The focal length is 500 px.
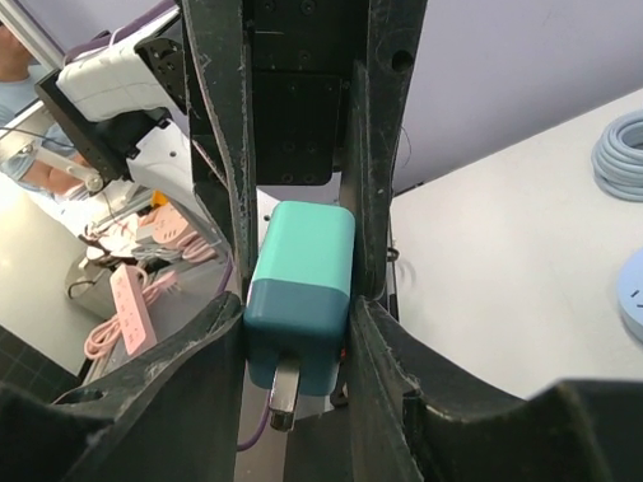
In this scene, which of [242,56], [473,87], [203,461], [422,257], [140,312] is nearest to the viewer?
[203,461]

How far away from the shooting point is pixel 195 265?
0.954 meters

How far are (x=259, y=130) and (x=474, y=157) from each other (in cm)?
62.3

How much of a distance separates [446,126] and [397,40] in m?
0.594

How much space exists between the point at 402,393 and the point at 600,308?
0.441 meters

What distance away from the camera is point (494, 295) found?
519 millimetres

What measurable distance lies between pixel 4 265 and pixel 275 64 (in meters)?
2.898

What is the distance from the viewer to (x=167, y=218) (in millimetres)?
1034

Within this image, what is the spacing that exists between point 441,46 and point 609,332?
0.417m

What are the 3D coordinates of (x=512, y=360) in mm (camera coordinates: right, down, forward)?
(172, 108, 456)

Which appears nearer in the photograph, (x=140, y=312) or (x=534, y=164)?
(x=534, y=164)

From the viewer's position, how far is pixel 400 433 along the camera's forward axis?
68 millimetres

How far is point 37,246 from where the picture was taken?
8.961 feet

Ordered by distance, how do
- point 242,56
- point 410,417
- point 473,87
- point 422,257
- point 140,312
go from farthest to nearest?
point 140,312 > point 473,87 > point 422,257 > point 242,56 > point 410,417

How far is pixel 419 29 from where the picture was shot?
0.168 m

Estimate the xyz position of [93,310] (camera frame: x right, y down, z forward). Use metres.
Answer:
(-1.276, 0.391, 2.746)

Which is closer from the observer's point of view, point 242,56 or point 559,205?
point 242,56

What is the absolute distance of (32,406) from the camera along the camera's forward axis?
38 millimetres

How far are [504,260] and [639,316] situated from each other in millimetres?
165

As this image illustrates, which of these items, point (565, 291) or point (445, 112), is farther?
point (445, 112)

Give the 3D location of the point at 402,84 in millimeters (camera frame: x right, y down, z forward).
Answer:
(27, -53, 168)

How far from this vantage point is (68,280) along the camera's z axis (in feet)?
8.849

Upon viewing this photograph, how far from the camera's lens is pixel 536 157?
63.9 cm
